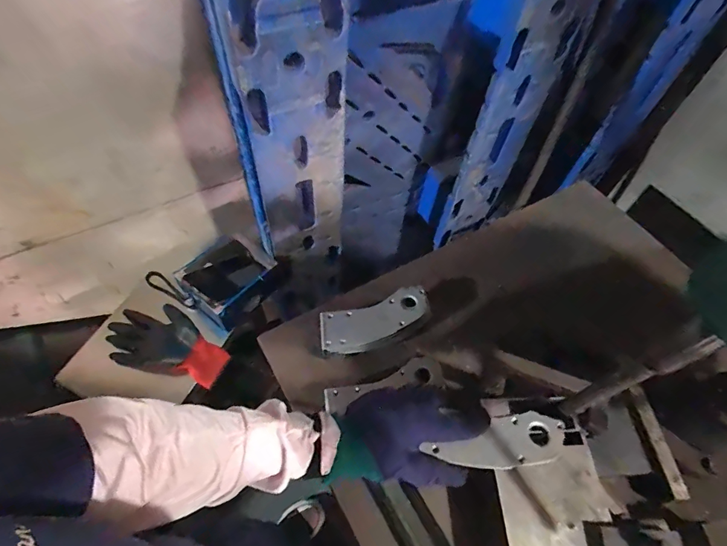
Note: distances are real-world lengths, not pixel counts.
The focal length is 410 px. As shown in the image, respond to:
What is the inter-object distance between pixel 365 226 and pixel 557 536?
77.5cm

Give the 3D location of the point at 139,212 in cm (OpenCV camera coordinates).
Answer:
(-42.5, -11.5, 78.0)

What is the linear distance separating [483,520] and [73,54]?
89.5 cm

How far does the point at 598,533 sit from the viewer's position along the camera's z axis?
1.390 ft

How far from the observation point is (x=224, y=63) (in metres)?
0.570

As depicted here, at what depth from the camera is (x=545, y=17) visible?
0.615 metres

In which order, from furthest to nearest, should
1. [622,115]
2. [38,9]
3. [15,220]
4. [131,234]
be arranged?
[622,115] > [131,234] > [15,220] > [38,9]

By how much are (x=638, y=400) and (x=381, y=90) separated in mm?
629

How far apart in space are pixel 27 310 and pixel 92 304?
0.344 ft

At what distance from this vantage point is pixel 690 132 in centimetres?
109.2

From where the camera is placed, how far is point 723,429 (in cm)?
50.3

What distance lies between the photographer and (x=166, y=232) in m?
0.837

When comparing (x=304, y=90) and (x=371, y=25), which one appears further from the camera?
(x=371, y=25)

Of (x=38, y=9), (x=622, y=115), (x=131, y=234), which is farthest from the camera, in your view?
(x=622, y=115)

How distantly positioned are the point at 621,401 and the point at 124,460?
22.41 inches

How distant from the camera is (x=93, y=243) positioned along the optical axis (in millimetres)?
779

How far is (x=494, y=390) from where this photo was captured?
0.488 m

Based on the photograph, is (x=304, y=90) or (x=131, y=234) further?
(x=131, y=234)

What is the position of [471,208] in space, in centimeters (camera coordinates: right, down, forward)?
(26.2, -15.5, 99.3)

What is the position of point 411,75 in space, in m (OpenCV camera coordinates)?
(0.088, -0.361, 0.752)

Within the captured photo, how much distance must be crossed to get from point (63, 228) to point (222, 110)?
0.357 metres

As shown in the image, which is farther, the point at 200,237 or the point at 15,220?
the point at 200,237

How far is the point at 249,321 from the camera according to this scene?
0.806 metres
